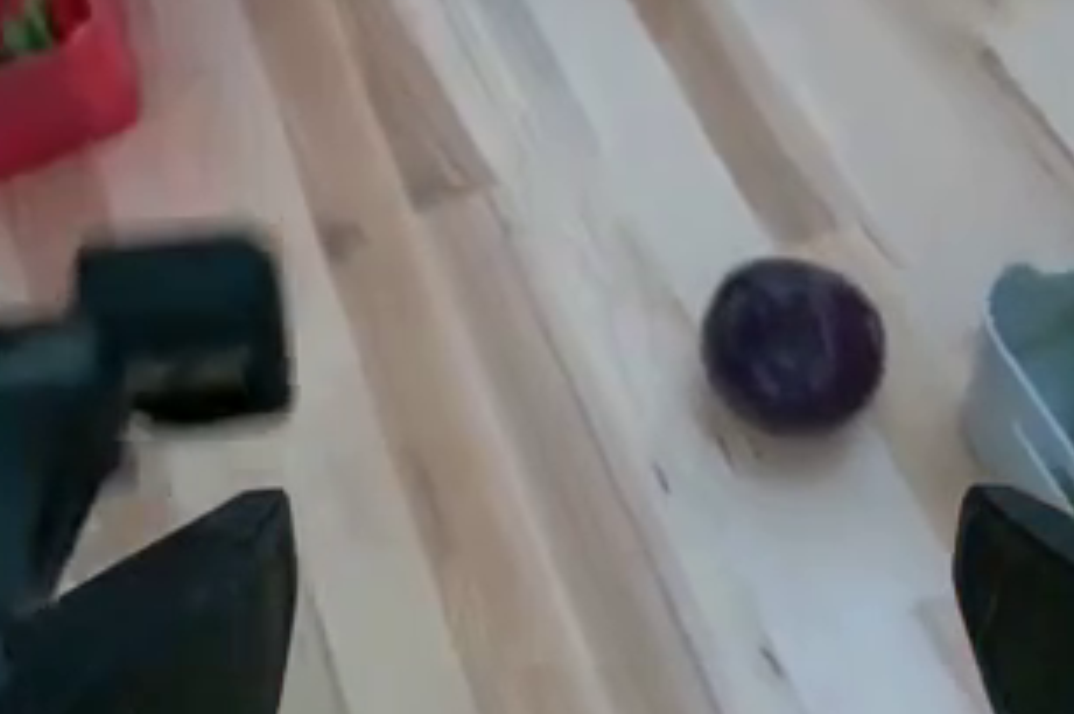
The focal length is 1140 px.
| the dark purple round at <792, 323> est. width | 61 millimetres |
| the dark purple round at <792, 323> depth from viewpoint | 392 millimetres |
